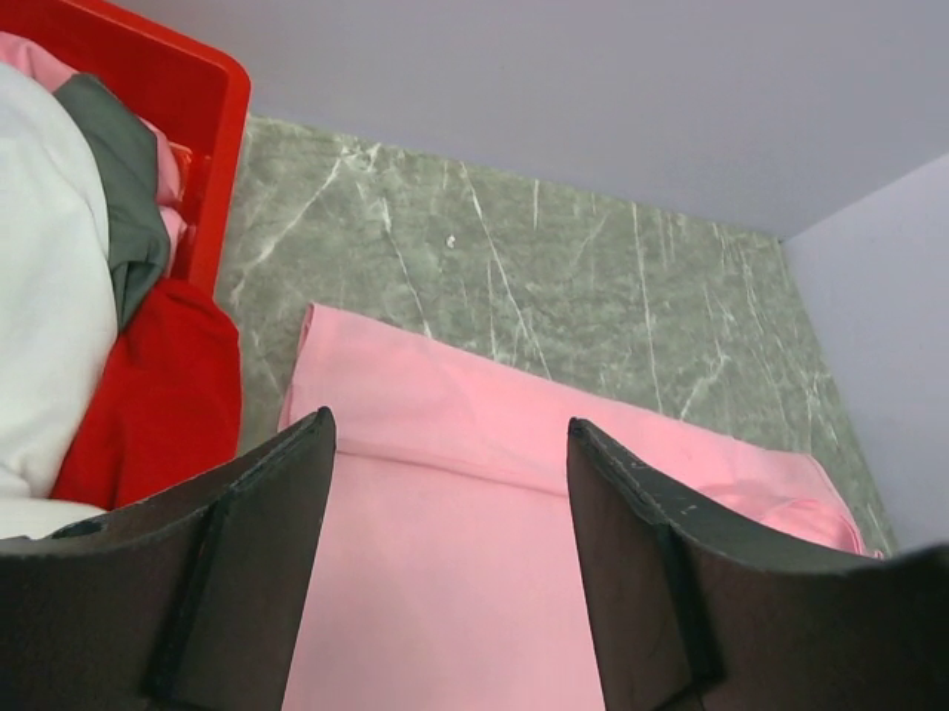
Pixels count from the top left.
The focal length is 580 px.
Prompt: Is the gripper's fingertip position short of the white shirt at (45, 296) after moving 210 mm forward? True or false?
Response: false

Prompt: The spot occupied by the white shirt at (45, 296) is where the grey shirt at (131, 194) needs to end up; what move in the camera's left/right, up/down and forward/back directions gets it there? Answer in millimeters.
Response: 13 mm left, 55 mm down, 41 mm back

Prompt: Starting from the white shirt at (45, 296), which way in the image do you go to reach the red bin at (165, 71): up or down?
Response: up

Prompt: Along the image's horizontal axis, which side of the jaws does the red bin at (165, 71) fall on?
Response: left

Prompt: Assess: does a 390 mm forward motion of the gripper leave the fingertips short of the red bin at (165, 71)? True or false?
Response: false

